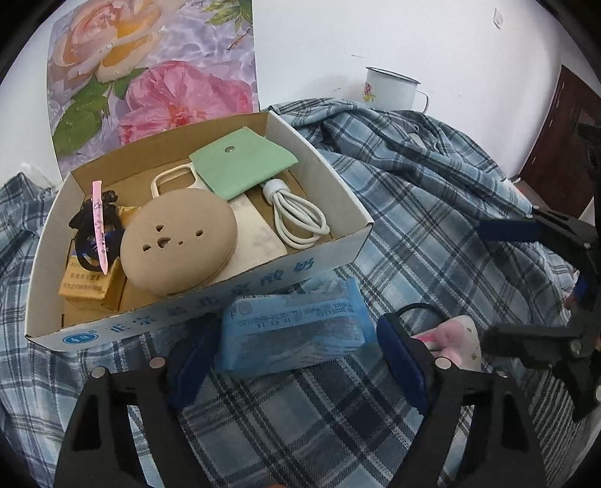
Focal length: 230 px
| less depth (the spot at pixel 137,261 vs the green pouch) | spot at pixel 137,261 |
| the spot at pixel 419,142 / the spot at pixel 441,367 distance (m) | 0.37 |
| nearer item, the spot at pixel 469,98 vs the spot at pixel 267,344 | spot at pixel 267,344 |
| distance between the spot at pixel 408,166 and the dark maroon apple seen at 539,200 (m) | Not visible. |
| cardboard box pixel | 181,309 |
| white enamel mug (x, y) | 390,89 |
